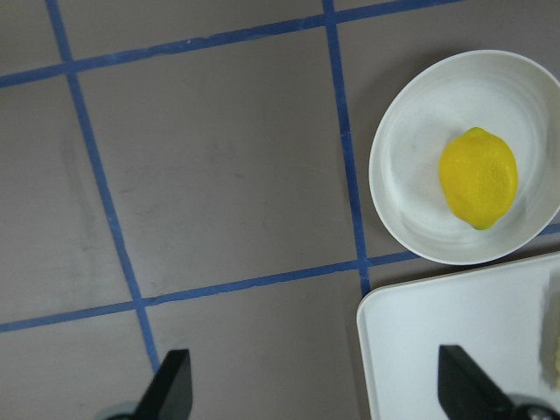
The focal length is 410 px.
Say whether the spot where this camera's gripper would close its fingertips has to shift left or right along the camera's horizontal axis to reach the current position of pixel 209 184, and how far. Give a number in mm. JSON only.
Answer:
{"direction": "left", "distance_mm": 83}

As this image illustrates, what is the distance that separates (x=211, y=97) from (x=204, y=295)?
0.662 ft

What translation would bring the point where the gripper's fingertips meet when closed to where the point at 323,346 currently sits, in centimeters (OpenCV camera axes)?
(3.4, 9.3, 29.1)

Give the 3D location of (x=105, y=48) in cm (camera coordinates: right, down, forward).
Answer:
(-15.7, -14.4, 36.2)

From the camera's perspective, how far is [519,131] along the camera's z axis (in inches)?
15.52

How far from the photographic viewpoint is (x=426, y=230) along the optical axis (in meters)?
0.414

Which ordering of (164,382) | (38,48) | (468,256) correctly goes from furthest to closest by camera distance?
1. (468,256)
2. (38,48)
3. (164,382)

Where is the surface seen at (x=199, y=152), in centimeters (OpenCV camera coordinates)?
(-7.9, -5.5, 39.0)

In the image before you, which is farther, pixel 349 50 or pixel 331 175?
pixel 331 175

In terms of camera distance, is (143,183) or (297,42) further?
(143,183)

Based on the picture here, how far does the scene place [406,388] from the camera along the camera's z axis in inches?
18.42

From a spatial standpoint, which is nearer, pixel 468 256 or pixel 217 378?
pixel 468 256

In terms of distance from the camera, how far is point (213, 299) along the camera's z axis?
0.431 metres

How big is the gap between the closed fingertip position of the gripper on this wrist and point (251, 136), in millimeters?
265

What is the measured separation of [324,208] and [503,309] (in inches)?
9.14

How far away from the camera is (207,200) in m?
0.403

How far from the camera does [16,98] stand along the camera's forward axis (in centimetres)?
37.0

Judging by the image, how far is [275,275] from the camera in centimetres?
42.7

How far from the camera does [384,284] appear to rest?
0.436 metres

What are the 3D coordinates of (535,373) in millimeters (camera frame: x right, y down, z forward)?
(296, 190, 470)

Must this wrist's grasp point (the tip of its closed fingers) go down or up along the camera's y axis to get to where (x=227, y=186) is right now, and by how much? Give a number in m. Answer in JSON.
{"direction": "up", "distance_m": 0.080}

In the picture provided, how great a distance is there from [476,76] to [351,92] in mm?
115

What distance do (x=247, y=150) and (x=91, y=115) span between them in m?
0.147

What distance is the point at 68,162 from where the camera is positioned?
0.387m

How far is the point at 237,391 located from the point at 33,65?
0.391 m

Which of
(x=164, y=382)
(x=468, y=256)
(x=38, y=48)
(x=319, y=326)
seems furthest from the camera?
(x=319, y=326)

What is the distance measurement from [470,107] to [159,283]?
354 millimetres
